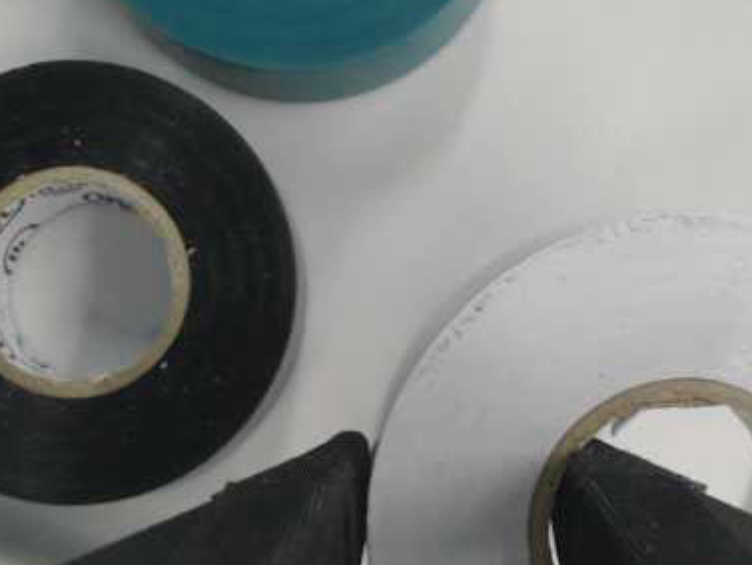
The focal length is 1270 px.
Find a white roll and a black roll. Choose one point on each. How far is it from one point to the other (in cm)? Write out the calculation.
White roll: pixel (685, 310), depth: about 12.7 cm
Black roll: pixel (24, 434), depth: about 20.1 cm
Gap across the image: about 9.0 cm
Depth gap = 20.1 - 12.7 = 7.4 cm
Total distance = sqrt(gap across the image^2 + depth gap^2) = sqrt(9.0^2 + 7.4^2) = 11.7 cm
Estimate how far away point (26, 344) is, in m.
0.219
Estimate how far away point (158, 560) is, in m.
0.101
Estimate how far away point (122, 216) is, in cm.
22.0
